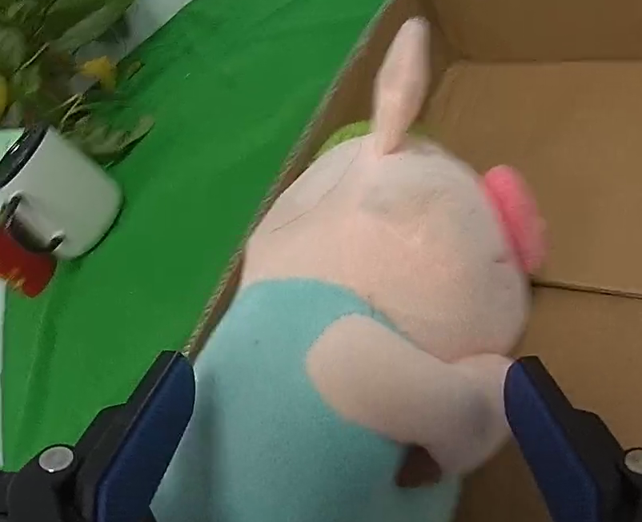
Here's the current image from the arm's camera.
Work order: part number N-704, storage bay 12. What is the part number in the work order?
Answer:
The part number is N-704.
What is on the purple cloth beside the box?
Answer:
The cloth is green; mugs and leaves are on it.
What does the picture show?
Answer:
A pink plush pig in a teal outfit lies in a cardboard box between two gripper fingers, beside a green cloth with mugs and leaves on it.
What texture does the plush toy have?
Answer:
The plush toy has a soft, fuzzy fabric surface.
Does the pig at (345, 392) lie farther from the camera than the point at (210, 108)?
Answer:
no
